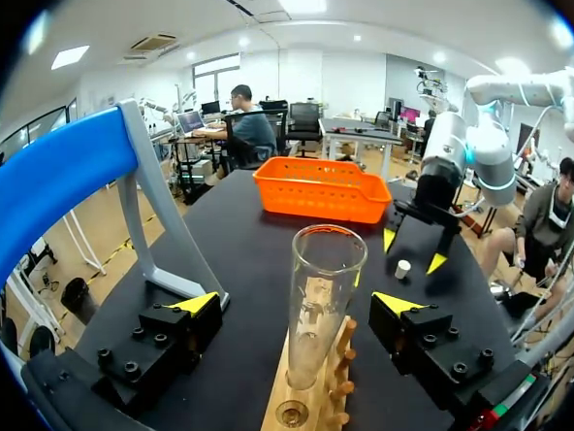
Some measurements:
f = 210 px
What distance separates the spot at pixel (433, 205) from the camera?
The spot at pixel (433, 205) sits about 28.2 cm away.
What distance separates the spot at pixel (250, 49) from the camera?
The spot at pixel (250, 49) sits about 403.3 cm away.
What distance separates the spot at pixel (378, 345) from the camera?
The spot at pixel (378, 345) sits about 20.0 cm away.
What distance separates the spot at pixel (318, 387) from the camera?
The spot at pixel (318, 387) sits about 15.3 cm away.
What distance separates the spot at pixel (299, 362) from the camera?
The spot at pixel (299, 362) sits about 12.2 cm away.
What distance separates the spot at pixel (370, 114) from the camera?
The spot at pixel (370, 114) sits about 432.0 cm away.
